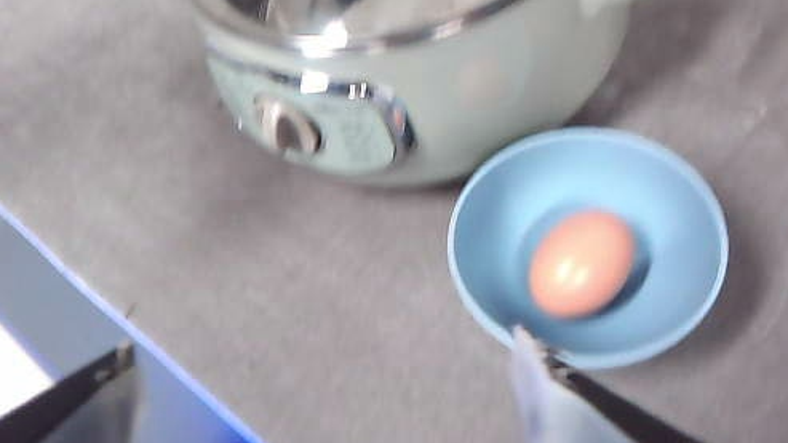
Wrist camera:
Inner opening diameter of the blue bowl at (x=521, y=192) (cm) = 11.2
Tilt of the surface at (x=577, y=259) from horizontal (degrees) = 10
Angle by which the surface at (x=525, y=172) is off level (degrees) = 71
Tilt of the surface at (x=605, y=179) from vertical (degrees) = 25
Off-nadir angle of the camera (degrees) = 30
